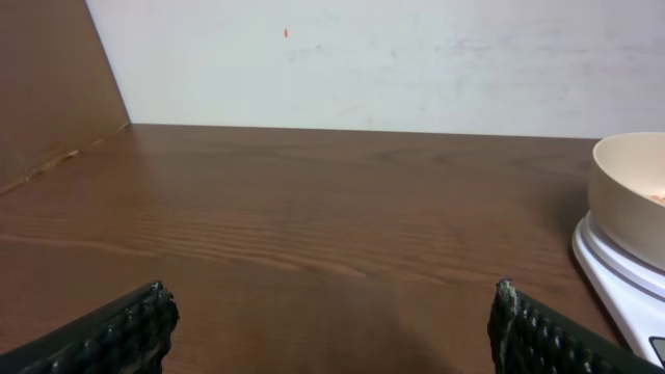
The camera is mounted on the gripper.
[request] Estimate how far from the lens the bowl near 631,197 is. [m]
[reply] around 0.246 m
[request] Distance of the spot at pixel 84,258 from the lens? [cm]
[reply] around 37.9 cm
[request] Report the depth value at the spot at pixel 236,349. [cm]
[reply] around 26.6 cm
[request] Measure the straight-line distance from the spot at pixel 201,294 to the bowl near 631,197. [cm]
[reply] around 36.5 cm
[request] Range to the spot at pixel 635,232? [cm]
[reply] around 25.5 cm
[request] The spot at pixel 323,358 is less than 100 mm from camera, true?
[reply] no
